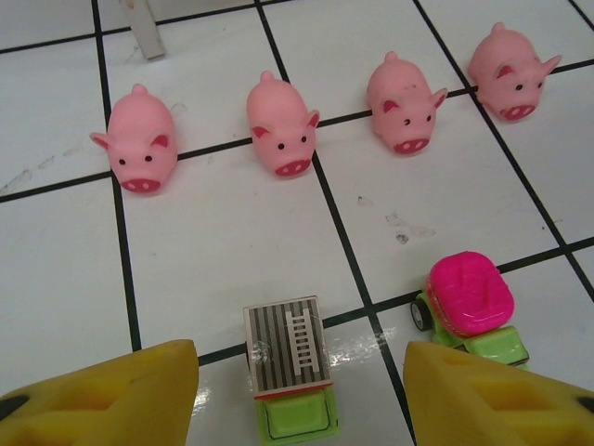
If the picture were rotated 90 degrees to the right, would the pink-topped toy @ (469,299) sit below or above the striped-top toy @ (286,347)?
below
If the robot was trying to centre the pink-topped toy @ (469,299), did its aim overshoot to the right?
no
